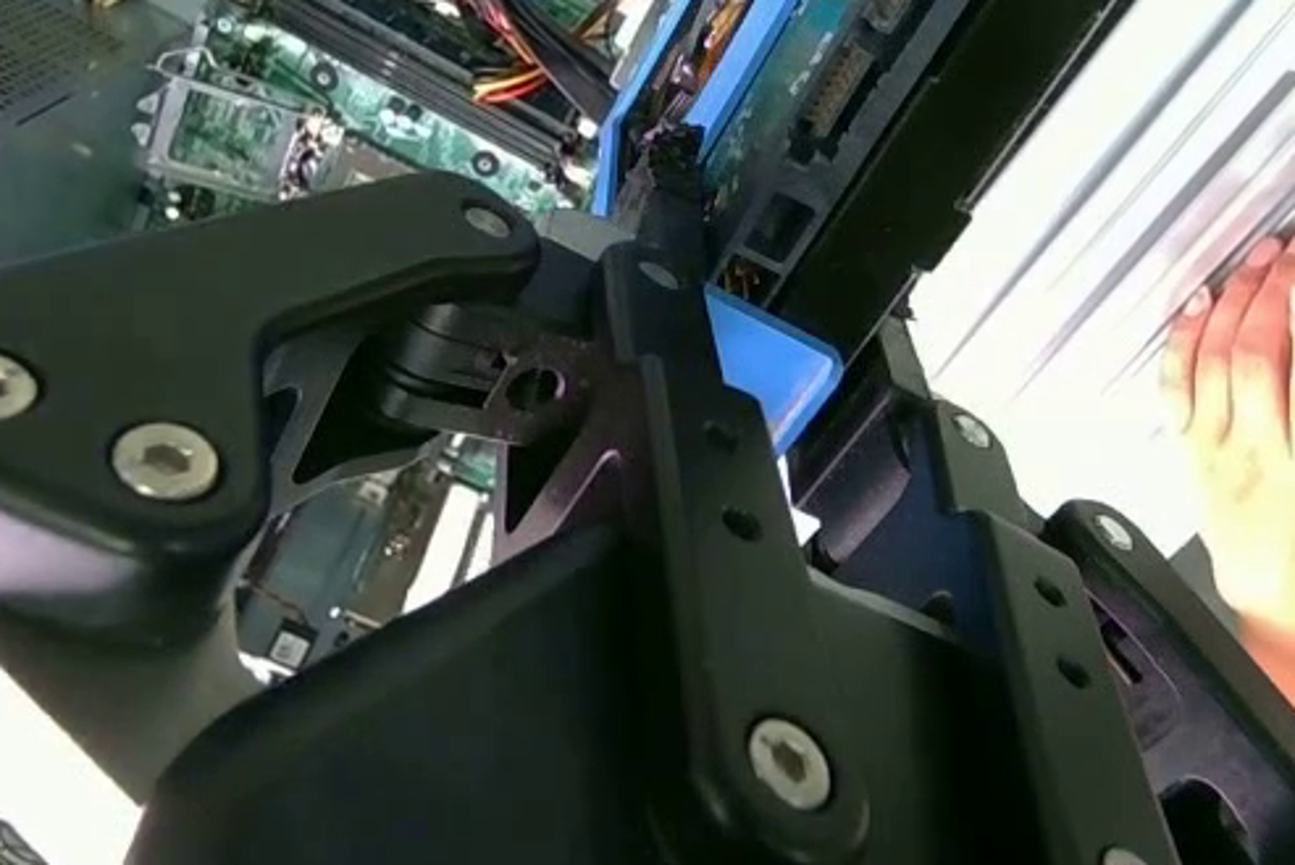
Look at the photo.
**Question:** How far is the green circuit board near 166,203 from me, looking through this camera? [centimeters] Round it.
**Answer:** 46 centimetres

